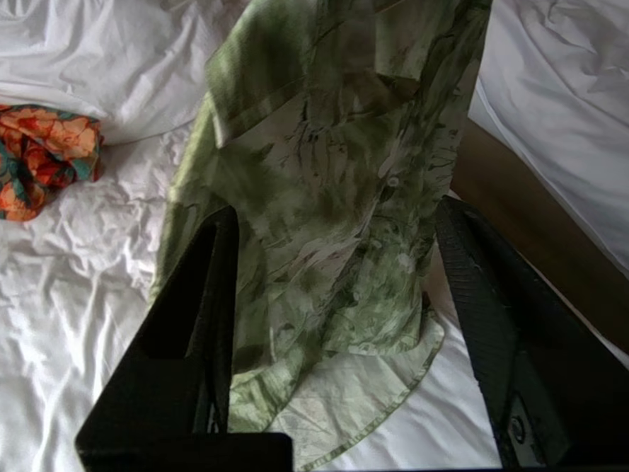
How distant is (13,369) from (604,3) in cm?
179.1

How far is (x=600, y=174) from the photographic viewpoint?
3.870ft

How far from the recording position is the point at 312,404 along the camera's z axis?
630 millimetres

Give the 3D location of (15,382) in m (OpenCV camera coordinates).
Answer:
(-0.422, 0.207, 0.619)

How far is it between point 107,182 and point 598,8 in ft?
4.880

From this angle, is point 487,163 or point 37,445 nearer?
point 37,445

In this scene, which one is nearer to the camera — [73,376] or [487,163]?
[73,376]

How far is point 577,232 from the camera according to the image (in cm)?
132.6

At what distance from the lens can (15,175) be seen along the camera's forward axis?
77.4 cm

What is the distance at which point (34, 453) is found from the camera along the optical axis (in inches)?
22.18

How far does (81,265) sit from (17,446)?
0.292 meters

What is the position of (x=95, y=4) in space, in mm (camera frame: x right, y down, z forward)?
(-412, -434, 832)

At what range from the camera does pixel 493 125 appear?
145.3 centimetres

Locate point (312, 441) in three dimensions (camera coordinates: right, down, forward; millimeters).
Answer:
(-4, 274, 604)

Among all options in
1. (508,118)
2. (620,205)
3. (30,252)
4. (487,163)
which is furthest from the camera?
(487,163)

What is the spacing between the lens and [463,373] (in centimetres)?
67.5

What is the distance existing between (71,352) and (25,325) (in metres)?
0.094

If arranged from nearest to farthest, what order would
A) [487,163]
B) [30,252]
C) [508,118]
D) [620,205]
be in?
[30,252]
[620,205]
[508,118]
[487,163]

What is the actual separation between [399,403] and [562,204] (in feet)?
3.163

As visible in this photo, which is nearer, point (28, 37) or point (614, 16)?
point (28, 37)

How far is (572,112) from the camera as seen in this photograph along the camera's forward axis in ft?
3.930

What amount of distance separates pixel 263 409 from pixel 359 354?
159 mm

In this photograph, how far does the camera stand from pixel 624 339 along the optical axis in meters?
1.311
